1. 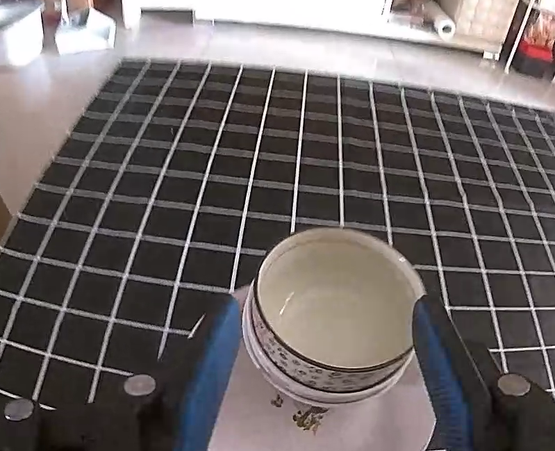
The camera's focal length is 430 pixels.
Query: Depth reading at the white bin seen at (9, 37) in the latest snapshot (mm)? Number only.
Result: 1236
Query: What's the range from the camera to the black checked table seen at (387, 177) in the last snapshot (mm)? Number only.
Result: 466
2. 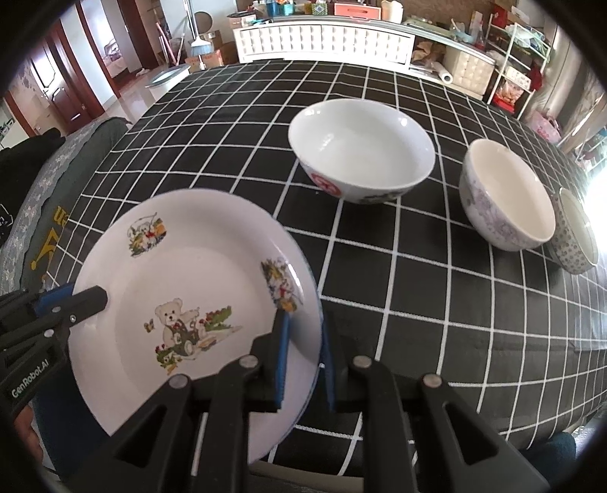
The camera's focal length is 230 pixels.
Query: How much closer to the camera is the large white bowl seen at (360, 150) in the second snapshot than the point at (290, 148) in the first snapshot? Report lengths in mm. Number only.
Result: 303
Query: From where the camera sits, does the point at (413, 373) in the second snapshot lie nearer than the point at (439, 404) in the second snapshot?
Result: No.
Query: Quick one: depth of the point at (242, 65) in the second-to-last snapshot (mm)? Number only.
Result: 606
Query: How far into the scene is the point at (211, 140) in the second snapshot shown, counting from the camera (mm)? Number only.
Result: 234
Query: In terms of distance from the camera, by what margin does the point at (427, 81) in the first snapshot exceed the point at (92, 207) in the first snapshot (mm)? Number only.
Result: 1093
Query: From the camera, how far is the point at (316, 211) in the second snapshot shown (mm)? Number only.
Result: 185
